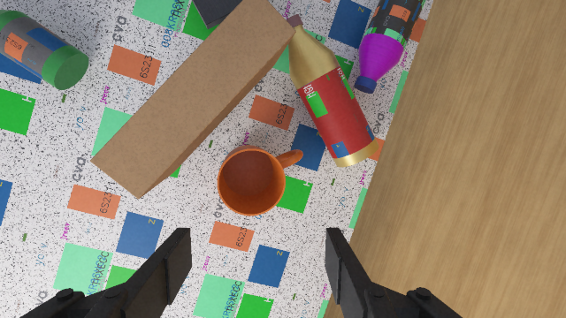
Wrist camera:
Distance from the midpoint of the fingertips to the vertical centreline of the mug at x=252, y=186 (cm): 0.9 cm
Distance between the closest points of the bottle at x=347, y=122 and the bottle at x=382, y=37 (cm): 1.2 cm
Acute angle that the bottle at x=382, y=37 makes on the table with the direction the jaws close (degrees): 67 degrees
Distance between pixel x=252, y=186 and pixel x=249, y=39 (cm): 23.0 cm
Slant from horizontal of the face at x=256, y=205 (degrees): 89 degrees
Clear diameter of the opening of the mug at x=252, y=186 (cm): 7.7 cm
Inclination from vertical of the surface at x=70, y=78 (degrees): 0 degrees
